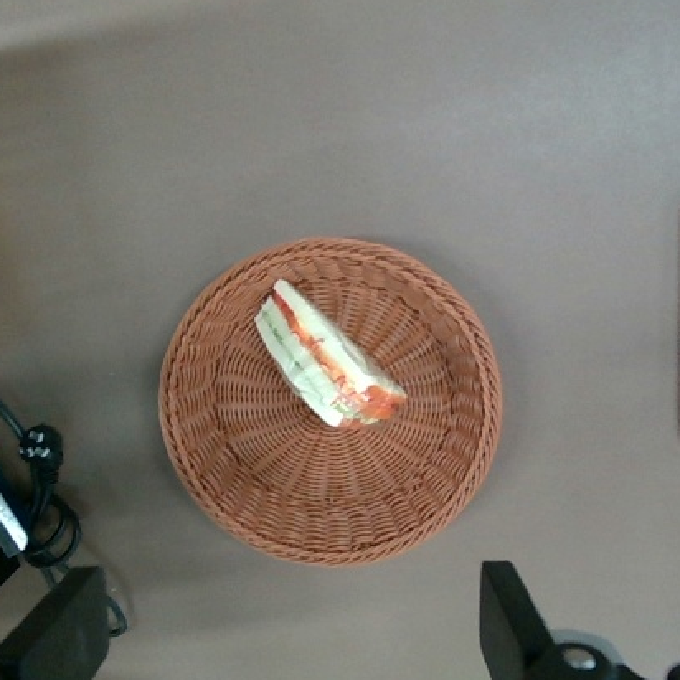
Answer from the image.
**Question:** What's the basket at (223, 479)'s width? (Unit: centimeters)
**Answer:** 29.2 cm

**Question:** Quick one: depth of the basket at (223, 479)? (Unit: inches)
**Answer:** 23.1 in

